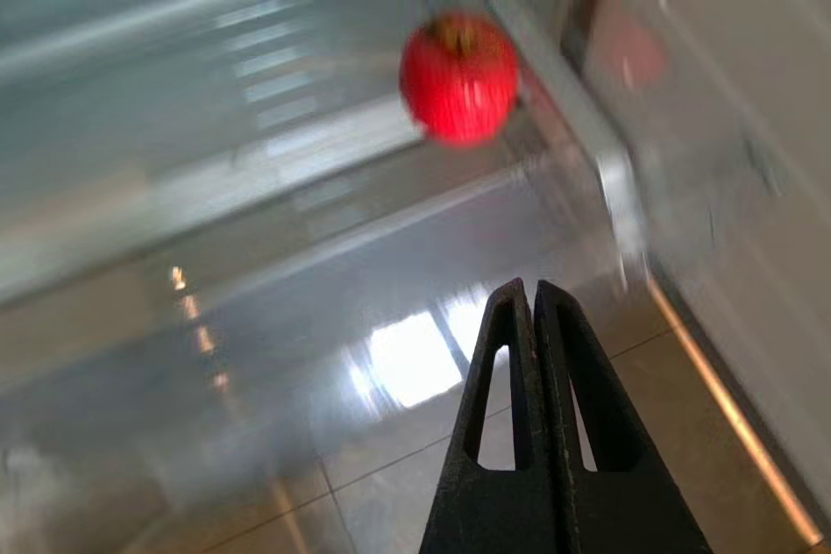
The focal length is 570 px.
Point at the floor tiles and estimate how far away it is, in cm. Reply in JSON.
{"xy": [394, 508], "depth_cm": 110.7}
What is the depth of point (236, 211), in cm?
43.7
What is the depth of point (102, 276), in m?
0.424
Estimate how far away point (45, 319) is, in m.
0.411
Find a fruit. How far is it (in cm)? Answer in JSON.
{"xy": [459, 78], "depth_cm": 34.6}
